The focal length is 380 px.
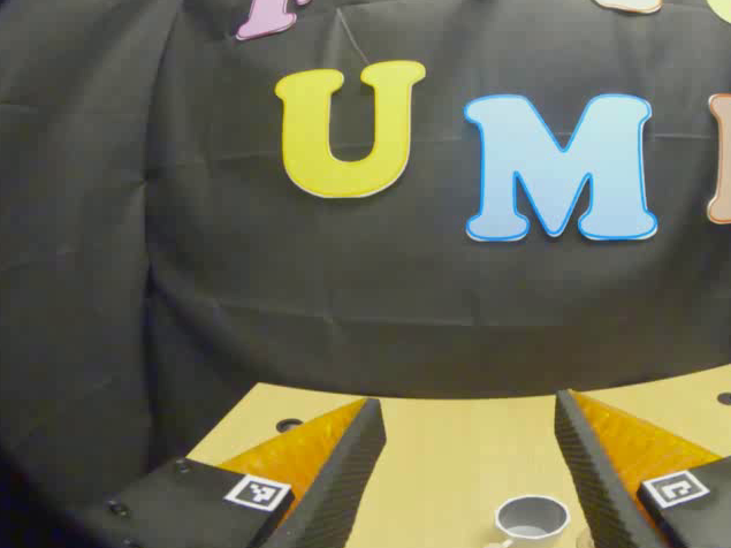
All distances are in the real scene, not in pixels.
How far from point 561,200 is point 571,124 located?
0.163 m

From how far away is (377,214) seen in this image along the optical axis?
65.3 centimetres

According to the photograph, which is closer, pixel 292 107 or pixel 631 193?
pixel 631 193

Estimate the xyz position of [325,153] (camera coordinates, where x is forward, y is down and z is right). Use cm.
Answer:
(65.8, -25.2, -8.6)

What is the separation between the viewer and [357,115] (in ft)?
2.074

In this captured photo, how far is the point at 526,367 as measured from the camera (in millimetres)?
620

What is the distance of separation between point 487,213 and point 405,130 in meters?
0.227

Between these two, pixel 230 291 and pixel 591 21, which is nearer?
pixel 591 21

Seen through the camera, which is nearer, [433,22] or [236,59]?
[433,22]

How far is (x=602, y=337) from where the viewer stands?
1.846ft

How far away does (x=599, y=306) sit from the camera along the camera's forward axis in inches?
21.81

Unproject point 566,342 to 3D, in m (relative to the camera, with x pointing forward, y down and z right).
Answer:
(0.586, 0.155, 0.357)

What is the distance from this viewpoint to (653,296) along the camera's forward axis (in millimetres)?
514

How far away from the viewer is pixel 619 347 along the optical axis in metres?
0.555

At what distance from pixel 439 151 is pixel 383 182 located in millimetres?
117

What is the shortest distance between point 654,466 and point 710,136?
0.736 metres

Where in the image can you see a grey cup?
(532, 523)

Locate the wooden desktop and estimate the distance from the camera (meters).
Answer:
(448, 455), 0.492 meters

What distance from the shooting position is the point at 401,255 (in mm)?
652
